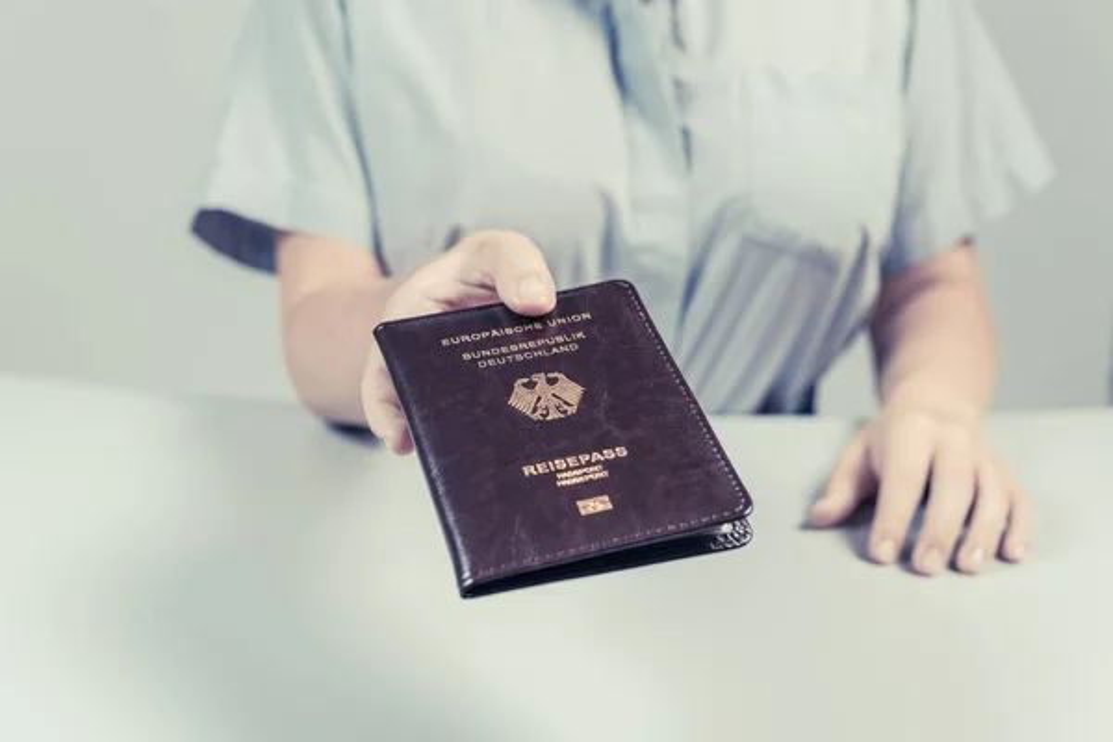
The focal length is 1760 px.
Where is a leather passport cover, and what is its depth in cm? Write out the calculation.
Location: (561, 440)
Opposite edges: (375, 336), (746, 540)
Size in the image = √((746 - 375)² + (540 - 336)²) = 423 px
Physical size ≈ 14.8 cm
Depth = focal length × physical size / size in the image = 1760 × 14.8 / 423 = 61.6 cm
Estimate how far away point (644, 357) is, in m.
0.649
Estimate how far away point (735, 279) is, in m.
0.878
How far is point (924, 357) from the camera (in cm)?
87.3
